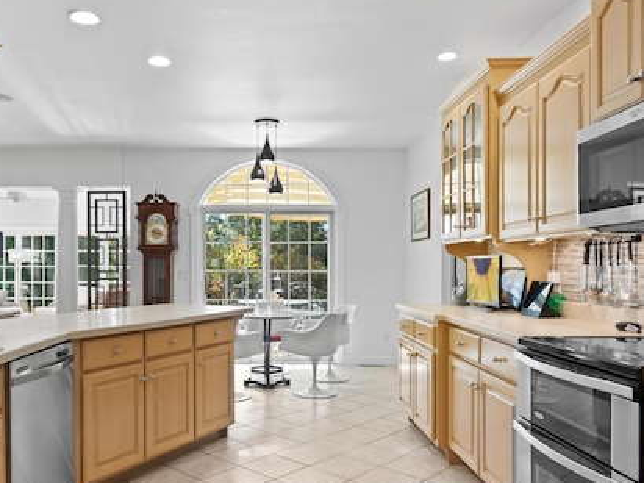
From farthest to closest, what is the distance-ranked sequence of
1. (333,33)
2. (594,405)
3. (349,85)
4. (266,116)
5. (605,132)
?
(266,116), (349,85), (333,33), (605,132), (594,405)

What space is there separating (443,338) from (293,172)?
3.82 metres

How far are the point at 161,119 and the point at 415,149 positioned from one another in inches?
110

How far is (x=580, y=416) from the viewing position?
5.92ft

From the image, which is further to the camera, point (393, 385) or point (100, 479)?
point (393, 385)

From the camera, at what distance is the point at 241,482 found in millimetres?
2845

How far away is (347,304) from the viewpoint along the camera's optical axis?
6562 mm

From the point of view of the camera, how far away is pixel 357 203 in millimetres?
6638

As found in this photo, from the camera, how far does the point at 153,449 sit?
9.36 feet

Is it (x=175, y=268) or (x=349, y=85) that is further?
(x=175, y=268)

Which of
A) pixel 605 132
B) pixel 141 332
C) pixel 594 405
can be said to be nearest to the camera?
pixel 594 405

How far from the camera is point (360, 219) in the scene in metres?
6.63

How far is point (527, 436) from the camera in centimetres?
211

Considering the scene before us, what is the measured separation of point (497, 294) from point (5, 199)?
318 inches

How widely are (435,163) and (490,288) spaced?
2.26m

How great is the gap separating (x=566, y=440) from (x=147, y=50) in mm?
3176

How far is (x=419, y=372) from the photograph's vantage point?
11.7 ft

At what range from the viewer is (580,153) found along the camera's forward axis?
237 cm

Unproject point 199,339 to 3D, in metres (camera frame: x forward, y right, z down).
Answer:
(3.24, -0.74, 0.59)

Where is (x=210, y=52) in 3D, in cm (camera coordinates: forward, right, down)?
(361, -74, -124)

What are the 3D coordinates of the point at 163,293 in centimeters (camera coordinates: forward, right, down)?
(616, -182, 59)

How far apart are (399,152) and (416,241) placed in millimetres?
1165

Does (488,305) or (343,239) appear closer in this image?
(488,305)
